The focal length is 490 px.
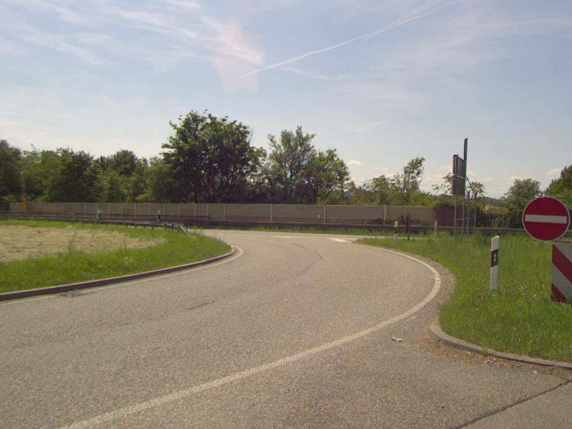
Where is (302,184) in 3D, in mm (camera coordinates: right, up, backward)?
(1690, 2936, -49230)

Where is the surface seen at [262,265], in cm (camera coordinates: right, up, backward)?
(-60, -123, -1247)

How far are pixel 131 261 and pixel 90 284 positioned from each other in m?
1.81

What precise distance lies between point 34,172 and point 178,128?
29412 millimetres

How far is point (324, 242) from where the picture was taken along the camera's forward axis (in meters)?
20.7

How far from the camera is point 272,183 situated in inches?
1876

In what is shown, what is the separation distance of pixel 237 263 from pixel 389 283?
4.53 meters

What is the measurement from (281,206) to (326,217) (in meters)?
4.33

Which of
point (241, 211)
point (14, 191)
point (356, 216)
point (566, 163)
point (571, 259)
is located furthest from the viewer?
point (14, 191)

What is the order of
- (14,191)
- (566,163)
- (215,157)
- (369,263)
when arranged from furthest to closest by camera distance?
(14,191)
(566,163)
(215,157)
(369,263)

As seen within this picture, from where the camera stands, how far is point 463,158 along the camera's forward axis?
72.5ft

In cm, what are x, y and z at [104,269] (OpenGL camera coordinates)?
(-371, -108, -1011)

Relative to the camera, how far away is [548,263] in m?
6.66

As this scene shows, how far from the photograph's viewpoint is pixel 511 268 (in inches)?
410

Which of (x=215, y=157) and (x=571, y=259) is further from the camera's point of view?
(x=215, y=157)

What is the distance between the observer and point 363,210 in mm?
38229

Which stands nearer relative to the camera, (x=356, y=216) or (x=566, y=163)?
(x=356, y=216)

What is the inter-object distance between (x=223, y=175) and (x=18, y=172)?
3344 centimetres

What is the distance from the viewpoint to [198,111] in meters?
48.7

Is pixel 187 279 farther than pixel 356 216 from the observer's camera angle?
No

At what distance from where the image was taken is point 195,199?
49695mm

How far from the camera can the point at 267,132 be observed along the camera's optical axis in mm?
49701

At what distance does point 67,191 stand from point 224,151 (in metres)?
24.2
